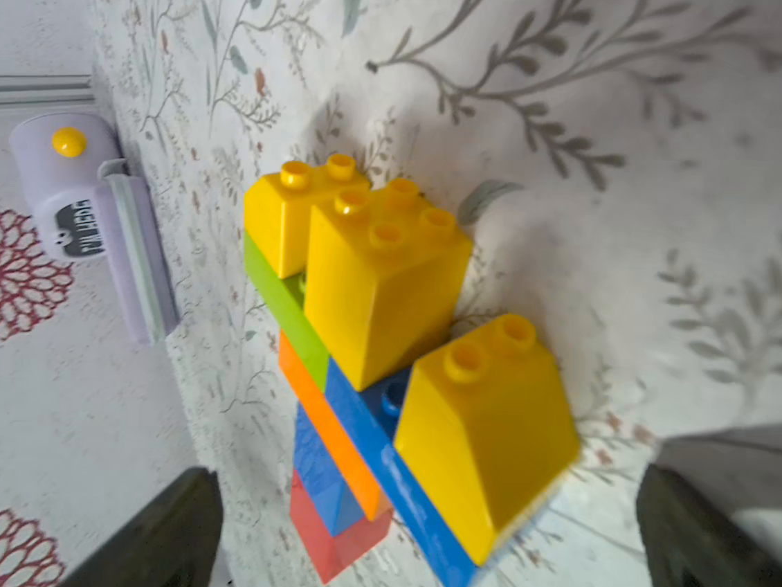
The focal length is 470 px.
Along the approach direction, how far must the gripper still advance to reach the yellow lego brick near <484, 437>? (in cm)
Roughly 0.6 centimetres.
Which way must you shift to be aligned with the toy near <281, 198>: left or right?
Pretty sure it's left.
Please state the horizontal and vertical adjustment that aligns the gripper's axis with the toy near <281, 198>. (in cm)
Move the gripper 4.6 centimetres to the left and 3.4 centimetres up.
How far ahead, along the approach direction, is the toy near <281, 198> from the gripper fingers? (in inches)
Still 2.6 inches.
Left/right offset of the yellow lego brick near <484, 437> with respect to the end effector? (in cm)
1.0 centimetres to the right, more or less.
